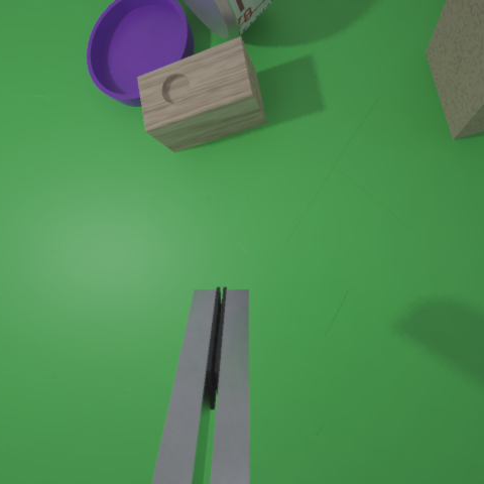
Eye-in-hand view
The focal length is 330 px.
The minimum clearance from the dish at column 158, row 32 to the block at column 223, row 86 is 4 mm.
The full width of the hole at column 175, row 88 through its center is 17 mm.
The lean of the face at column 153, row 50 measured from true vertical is 90 deg.
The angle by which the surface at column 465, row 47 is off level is 90 deg.
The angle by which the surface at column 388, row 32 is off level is 0 deg.
